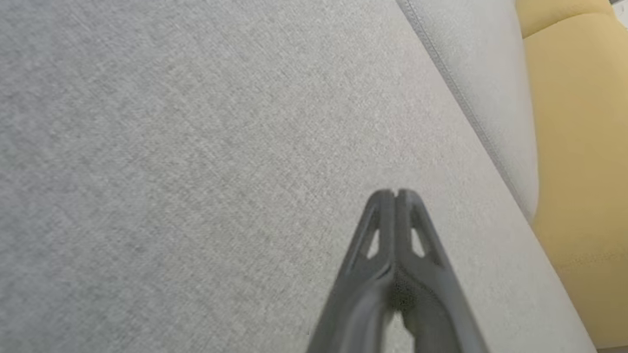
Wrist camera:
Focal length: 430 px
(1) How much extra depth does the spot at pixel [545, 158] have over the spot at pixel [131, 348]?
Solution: 79.1 centimetres
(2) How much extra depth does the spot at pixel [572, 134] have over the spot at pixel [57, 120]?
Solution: 78.5 centimetres
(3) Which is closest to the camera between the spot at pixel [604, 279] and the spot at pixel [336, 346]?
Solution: the spot at pixel [336, 346]
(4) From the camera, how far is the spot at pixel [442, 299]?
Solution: 6.8 centimetres
